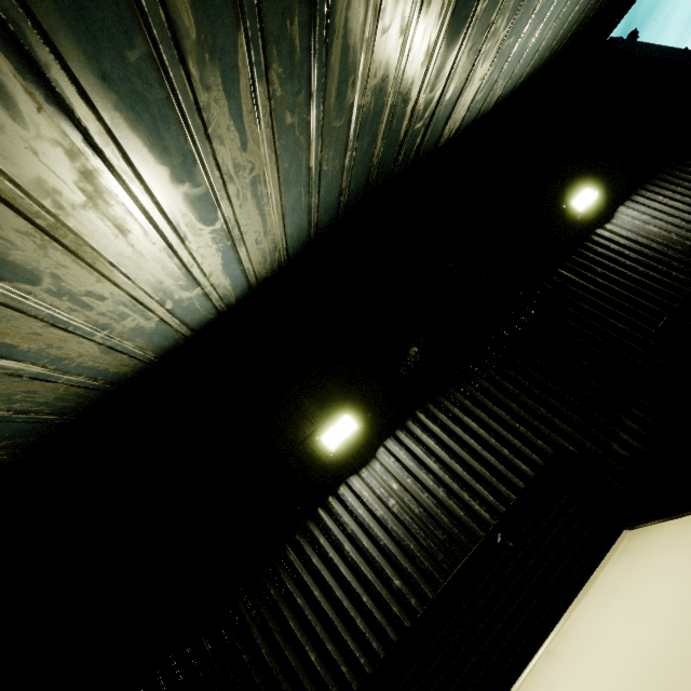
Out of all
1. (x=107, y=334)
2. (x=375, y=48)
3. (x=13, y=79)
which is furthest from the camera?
(x=107, y=334)

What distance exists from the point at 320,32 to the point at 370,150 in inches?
65.4

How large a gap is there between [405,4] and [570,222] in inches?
162

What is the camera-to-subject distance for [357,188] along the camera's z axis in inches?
166

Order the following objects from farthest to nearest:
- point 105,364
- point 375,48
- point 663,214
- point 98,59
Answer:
point 663,214 > point 105,364 > point 375,48 > point 98,59

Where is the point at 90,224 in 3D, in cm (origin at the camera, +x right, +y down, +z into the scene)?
(-148, -71, 201)

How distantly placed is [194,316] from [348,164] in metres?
2.31

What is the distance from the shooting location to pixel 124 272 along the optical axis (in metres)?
2.51

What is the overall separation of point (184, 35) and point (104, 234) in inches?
46.7

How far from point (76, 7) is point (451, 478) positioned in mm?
4247

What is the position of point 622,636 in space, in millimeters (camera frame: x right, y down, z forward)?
(1634, 1717, 2039)

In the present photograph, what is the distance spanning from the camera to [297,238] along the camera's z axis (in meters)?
4.09

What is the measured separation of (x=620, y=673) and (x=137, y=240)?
380cm

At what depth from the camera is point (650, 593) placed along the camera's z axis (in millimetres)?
2115

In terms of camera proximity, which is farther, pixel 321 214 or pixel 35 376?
pixel 321 214

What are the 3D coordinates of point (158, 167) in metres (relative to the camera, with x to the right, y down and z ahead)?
(-1.11, -1.05, 2.04)

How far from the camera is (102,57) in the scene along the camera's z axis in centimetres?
145

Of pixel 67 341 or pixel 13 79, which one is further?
pixel 67 341

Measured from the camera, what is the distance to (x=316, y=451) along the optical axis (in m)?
4.13

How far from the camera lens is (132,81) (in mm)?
1597

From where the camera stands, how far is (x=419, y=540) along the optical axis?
3520 mm

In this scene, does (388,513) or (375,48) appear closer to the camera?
(375,48)

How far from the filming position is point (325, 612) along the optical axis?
335cm
